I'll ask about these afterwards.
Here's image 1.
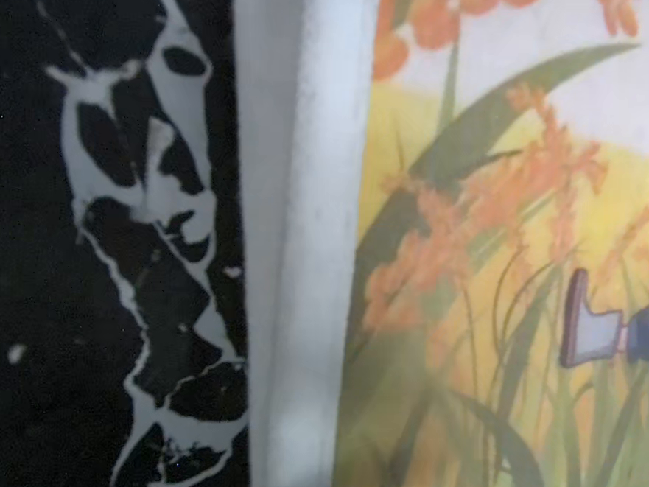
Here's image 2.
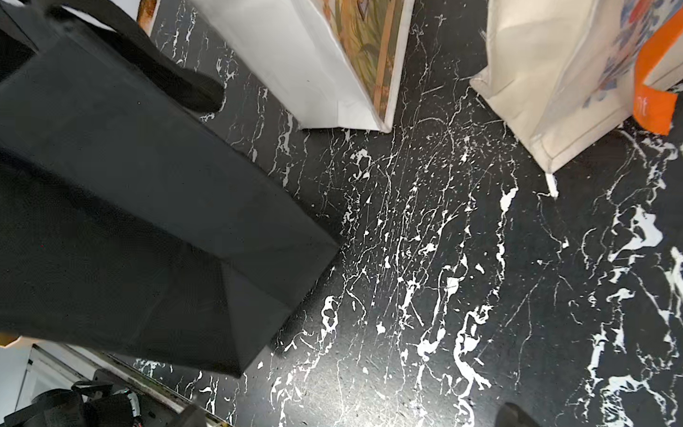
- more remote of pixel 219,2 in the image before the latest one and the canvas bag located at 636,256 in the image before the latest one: the canvas bag located at 636,256 in the image before the latest one
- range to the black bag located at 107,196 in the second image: 9 inches
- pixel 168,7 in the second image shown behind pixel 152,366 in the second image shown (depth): 7 inches
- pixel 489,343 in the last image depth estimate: 13 inches
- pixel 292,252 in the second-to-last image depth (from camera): 4 inches
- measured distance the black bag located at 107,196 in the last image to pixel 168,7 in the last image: 25 inches
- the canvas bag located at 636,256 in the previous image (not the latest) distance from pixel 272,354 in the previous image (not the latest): 4 inches
